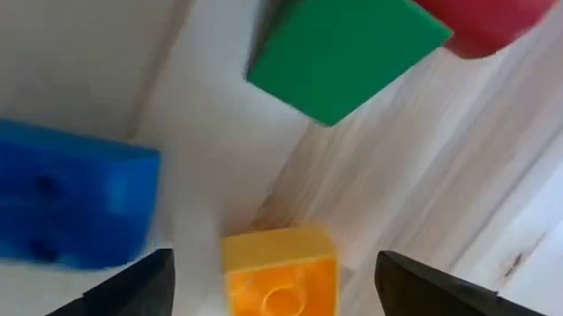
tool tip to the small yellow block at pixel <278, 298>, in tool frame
Left by 0.1 cm / down by 0.6 cm / back by 0.7 cm.
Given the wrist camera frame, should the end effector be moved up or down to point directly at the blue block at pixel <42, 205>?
Up.
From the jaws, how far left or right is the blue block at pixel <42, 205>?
Left by 5.7 cm.
